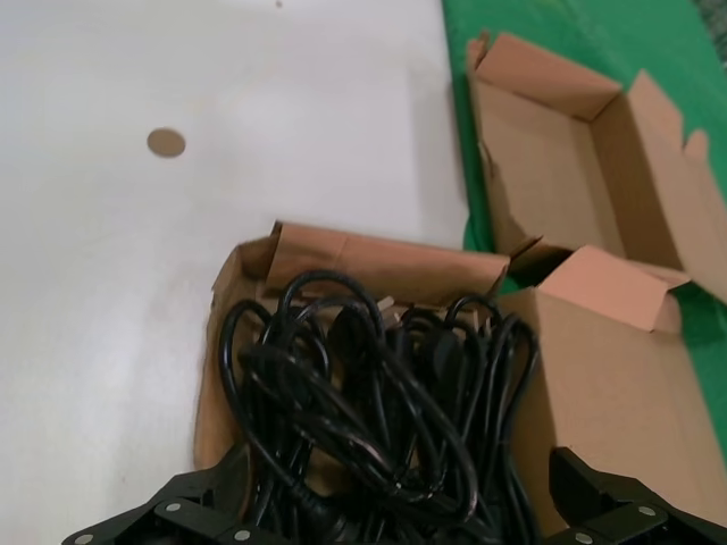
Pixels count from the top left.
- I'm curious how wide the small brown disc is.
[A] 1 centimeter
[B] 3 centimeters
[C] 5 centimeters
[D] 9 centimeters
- B
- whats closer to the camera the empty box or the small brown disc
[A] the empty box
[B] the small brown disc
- B
